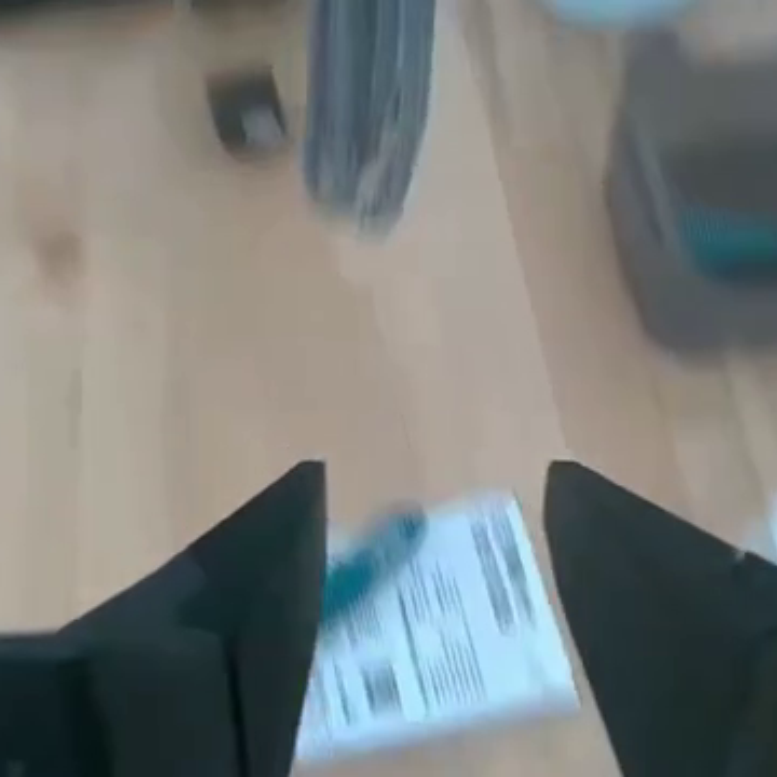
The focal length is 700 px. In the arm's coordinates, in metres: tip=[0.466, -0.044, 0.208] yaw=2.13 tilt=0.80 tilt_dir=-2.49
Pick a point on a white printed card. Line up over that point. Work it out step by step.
White printed card: pixel (456, 626)
Going straight down, the gripper lands at: (426, 632)
Gap right in the picture ≈ 0.012 m
Gap up in the picture ≈ 0.002 m
Picture right, in the arm's axes = (cos(yaw), sin(yaw)) = (cos(2.13), sin(2.13)) = (-0.531, 0.848)
Picture up, in the arm's axes = (-sin(yaw), cos(yaw)) = (-0.848, -0.531)
Move = gap right × picture right + gap up × picture up = 0.012 × (-0.531, 0.848) + 0.002 × (-0.848, -0.531) = (-0.008, 0.009) m
Target = tip + move = (0.466, -0.044) + (-0.008, 0.009) = (0.458, -0.035) m
Distance to move = √((-0.008)² + 0.009²) = 0.012 m
Lined up before moving (within 0.02 m)? 0.012 < 0.02, so yes
